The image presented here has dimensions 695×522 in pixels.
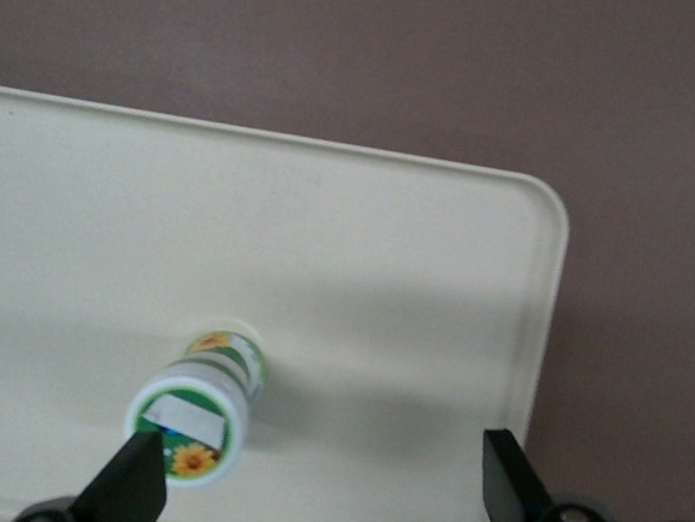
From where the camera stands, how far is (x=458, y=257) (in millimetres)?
325

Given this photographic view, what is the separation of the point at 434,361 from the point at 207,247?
0.154 m

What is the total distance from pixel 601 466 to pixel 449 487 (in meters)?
0.099

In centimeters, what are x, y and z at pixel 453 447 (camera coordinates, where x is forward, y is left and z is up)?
(34.2, -6.7, -11.7)

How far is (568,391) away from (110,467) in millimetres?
293

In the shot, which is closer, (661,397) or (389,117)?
(389,117)

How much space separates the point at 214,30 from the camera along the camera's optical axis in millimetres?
308

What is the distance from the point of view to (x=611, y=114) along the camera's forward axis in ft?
1.034

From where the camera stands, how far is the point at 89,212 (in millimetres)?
321

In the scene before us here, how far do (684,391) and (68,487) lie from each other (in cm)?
39.3

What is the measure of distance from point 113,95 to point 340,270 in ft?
0.545

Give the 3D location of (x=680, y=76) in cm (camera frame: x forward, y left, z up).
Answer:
(31.2, -19.7, 10.9)

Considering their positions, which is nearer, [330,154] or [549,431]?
[330,154]

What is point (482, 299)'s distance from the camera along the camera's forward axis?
0.329 metres

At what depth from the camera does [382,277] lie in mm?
327

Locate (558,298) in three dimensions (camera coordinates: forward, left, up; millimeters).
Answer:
(331, -130, -23)

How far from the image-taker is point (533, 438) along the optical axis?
0.343 metres

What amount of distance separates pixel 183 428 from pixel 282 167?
6.03 inches

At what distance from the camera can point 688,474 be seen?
1.138 ft

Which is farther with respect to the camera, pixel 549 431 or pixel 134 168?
pixel 549 431

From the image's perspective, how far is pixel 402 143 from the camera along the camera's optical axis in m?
0.317
